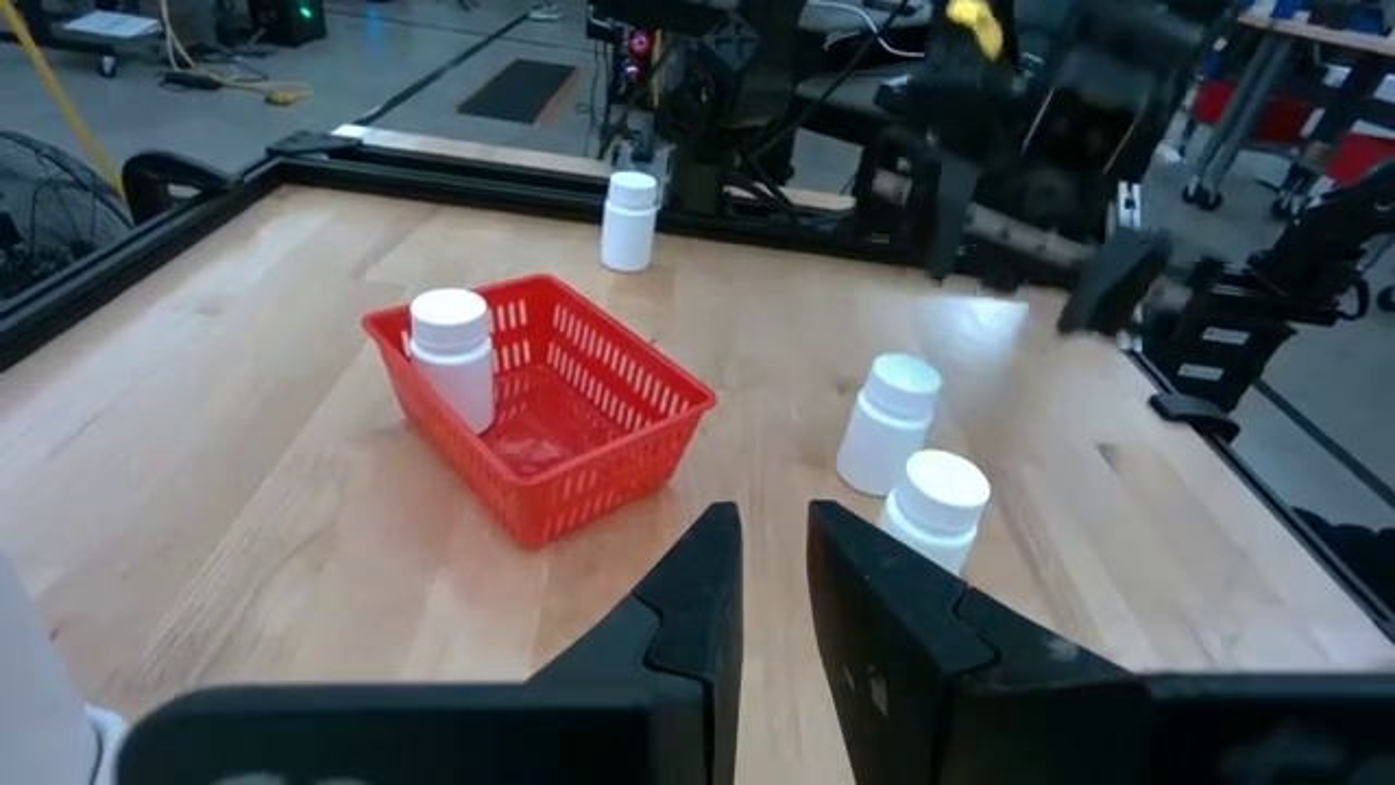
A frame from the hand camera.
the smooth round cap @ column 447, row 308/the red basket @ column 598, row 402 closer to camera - the smooth round cap
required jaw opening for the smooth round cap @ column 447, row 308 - 3.4cm
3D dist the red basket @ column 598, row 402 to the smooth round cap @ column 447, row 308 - 9.9cm
